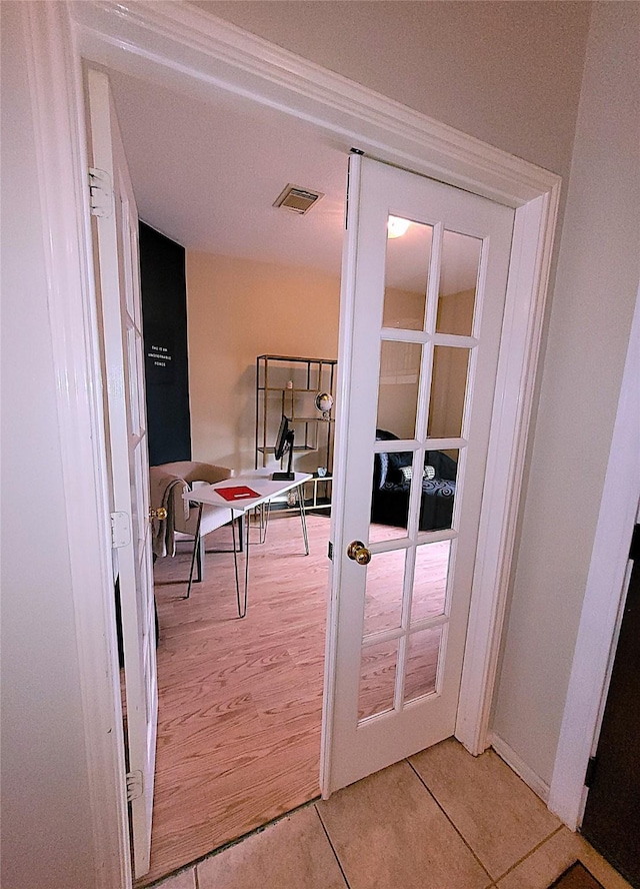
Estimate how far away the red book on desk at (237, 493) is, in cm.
232.0
